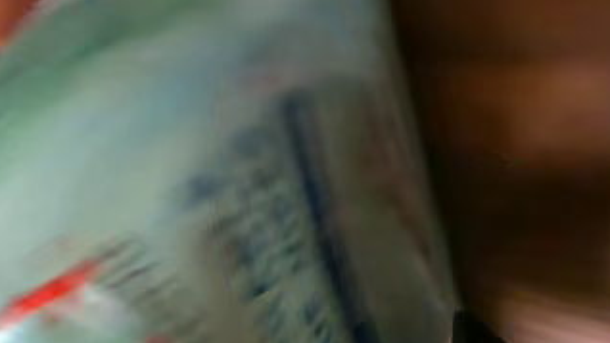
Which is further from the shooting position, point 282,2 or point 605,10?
point 282,2

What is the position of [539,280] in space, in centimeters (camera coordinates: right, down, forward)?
(3.4, 1.6, 9.0)

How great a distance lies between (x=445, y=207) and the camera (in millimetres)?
98

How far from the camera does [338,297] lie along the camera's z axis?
80mm

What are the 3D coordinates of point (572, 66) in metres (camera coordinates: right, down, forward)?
(0.029, -0.011, 0.066)

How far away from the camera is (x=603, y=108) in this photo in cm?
6.6

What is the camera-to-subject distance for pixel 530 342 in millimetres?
100

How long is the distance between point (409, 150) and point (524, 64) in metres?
0.023

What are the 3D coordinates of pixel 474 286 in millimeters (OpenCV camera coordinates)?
(28, 19, 104)

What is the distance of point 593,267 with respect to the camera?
80mm

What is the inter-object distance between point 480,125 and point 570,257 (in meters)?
0.022

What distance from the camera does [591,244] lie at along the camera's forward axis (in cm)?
7.8

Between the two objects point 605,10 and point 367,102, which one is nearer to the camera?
point 605,10

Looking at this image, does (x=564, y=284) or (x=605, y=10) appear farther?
(x=564, y=284)

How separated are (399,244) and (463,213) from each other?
1.4 cm

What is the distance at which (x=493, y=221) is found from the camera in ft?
0.297

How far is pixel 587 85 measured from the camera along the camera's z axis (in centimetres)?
6.6

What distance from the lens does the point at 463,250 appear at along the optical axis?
0.329 ft

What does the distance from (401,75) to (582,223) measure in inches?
1.20

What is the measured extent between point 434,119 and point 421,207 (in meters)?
0.013
